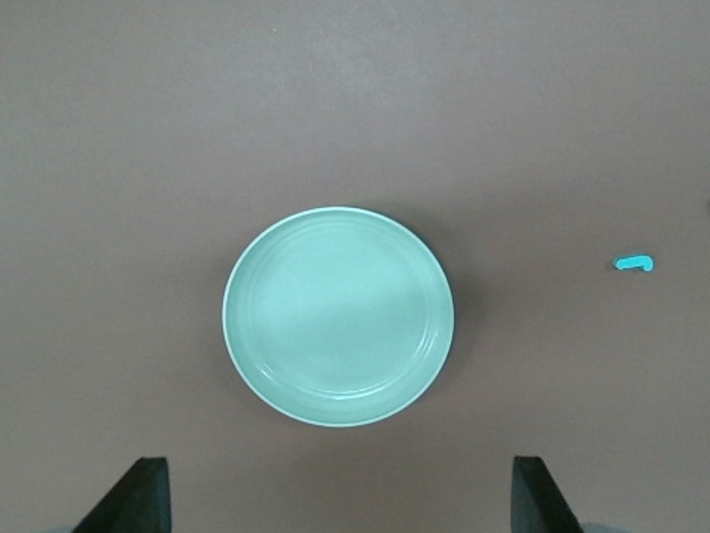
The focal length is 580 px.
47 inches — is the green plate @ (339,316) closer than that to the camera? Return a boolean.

true

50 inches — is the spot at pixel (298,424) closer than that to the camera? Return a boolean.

true

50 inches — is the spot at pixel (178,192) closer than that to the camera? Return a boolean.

true

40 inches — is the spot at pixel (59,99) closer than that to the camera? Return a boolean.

true

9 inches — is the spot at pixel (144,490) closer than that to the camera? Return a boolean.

true

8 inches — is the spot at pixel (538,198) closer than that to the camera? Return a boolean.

false

